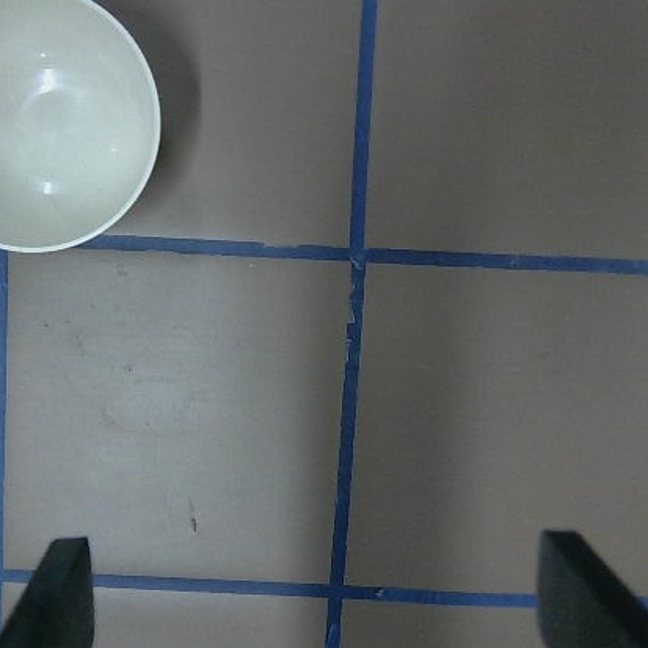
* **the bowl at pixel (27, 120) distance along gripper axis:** 12.3 in
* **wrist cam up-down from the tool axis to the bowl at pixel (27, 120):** 5.2 in up
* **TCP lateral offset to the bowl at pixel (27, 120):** 6.1 in left
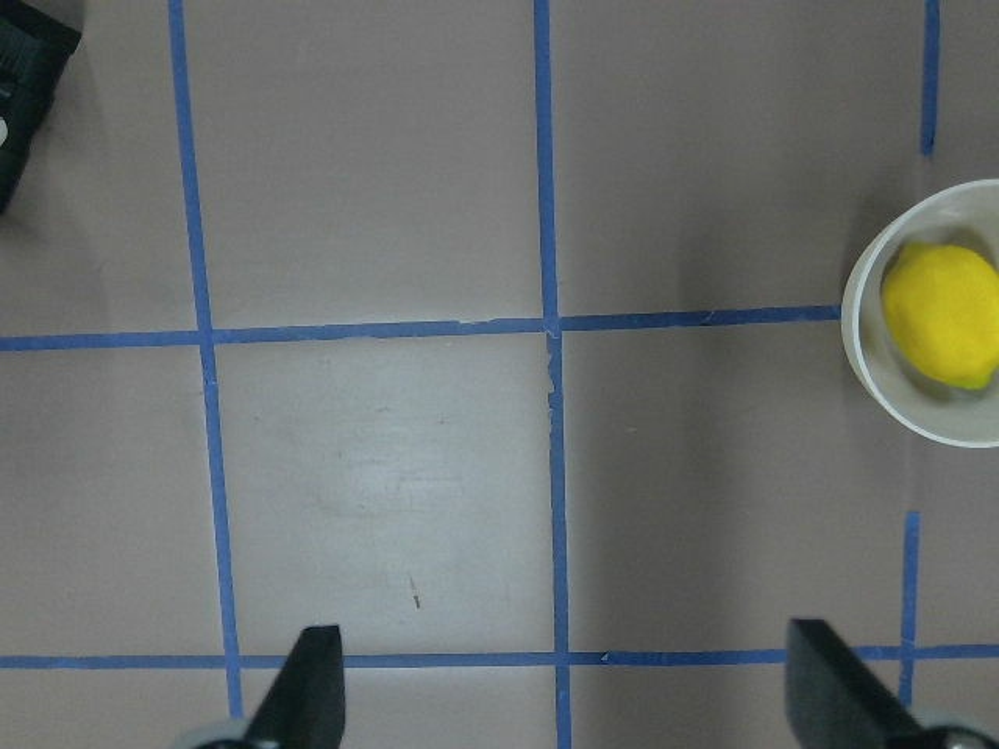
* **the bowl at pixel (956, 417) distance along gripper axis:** 11.5 in
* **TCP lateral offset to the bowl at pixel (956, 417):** 10.6 in right
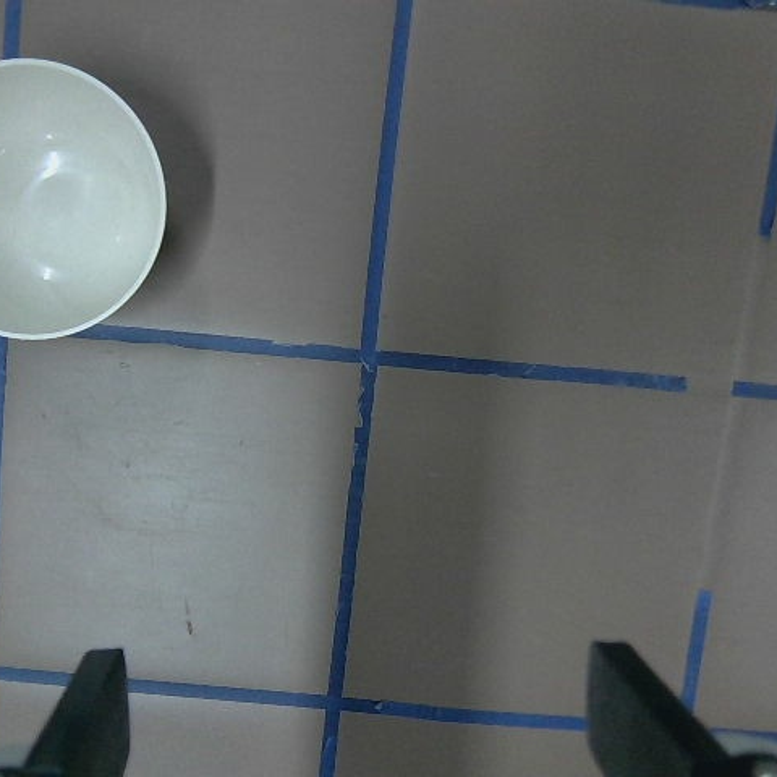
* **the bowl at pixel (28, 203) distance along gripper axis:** 13.4 in
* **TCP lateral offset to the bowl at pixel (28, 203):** 7.3 in left
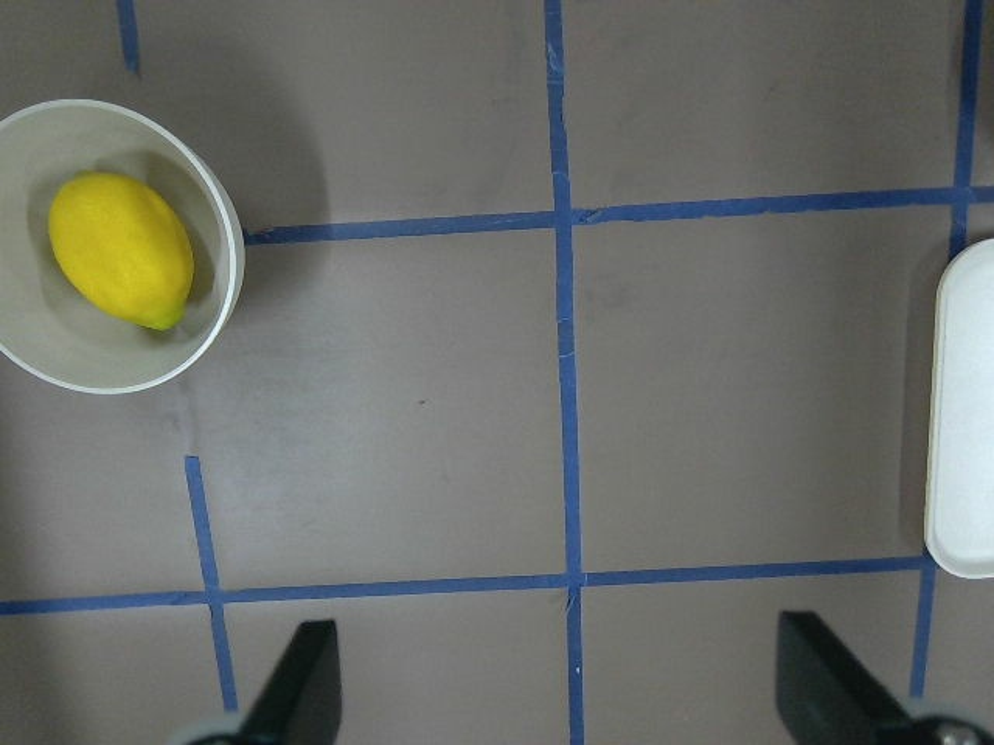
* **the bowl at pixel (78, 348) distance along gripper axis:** 10.2 in
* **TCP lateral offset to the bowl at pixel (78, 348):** 10.1 in left
